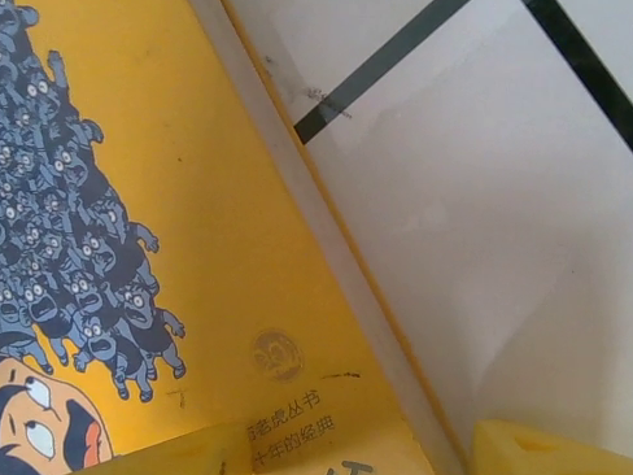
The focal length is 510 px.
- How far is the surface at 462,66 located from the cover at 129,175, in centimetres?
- 6.2 centimetres
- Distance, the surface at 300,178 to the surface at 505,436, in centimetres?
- 5.5 centimetres
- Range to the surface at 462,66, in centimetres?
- 8.4 centimetres
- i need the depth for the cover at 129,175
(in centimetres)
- 9.6 centimetres
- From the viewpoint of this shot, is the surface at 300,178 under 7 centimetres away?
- no
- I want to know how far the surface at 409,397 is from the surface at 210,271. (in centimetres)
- 4.2 centimetres
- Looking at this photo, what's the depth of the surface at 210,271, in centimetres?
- 9.3 centimetres
